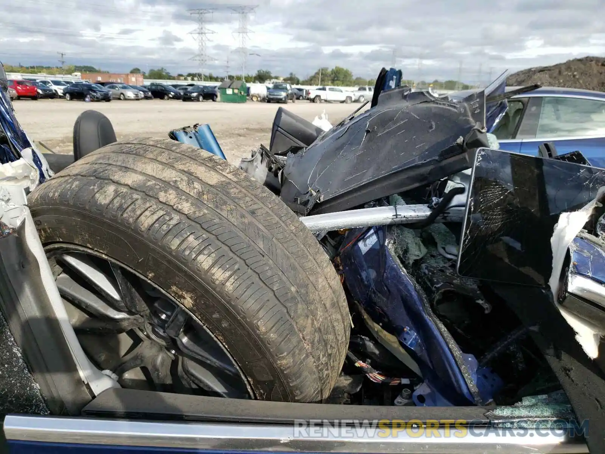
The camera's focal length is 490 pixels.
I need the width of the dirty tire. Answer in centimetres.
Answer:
26.9cm.
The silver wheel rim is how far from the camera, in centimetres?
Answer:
99.2cm.
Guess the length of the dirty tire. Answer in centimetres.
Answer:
62.7cm.
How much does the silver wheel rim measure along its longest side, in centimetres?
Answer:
50.6cm.
